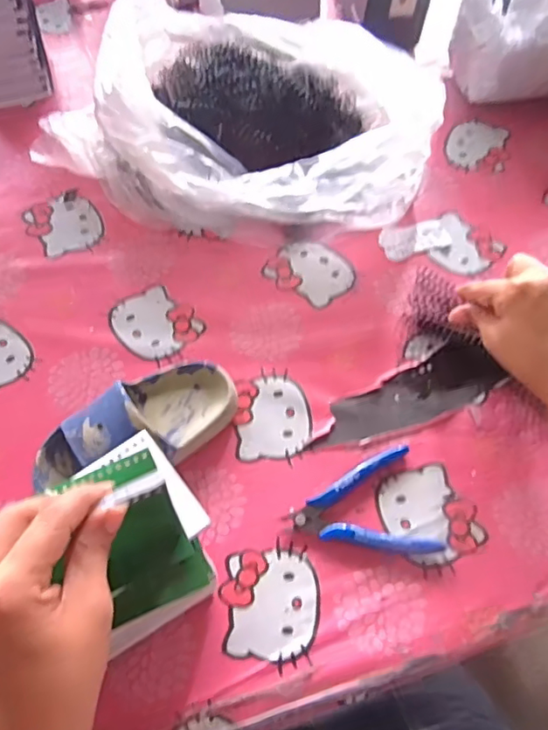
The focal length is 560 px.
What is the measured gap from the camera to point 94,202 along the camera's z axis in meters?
0.593

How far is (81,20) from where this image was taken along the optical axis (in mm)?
777

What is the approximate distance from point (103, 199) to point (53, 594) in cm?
45.8

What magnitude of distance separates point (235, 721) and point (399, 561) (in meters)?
0.165

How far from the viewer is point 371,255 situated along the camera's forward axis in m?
0.583

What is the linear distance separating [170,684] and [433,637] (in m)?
0.191

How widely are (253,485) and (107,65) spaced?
17.04 inches

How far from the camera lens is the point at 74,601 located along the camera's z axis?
9.56 inches

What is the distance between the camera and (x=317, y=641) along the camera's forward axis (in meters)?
0.391

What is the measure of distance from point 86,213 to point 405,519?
17.21 inches

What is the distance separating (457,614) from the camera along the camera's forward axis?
40.8 centimetres

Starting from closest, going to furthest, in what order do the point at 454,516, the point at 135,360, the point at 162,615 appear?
1. the point at 162,615
2. the point at 454,516
3. the point at 135,360

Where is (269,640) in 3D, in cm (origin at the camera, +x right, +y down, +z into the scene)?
(-0.3, 19.9, 38.9)

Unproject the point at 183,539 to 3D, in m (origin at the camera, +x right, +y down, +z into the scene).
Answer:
(-0.059, 0.114, 0.351)

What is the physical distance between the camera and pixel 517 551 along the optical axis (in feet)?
1.438

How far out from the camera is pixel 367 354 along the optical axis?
1.706 ft

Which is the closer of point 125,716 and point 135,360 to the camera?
point 125,716

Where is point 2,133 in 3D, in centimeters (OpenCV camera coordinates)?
(-31.3, -26.5, 63.9)

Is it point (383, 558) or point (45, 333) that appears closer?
point (383, 558)

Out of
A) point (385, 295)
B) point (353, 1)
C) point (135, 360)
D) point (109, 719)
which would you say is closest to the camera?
point (109, 719)

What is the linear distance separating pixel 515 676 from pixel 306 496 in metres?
1.038

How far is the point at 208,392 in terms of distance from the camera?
47.7 cm

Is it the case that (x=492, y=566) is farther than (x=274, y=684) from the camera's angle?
Yes
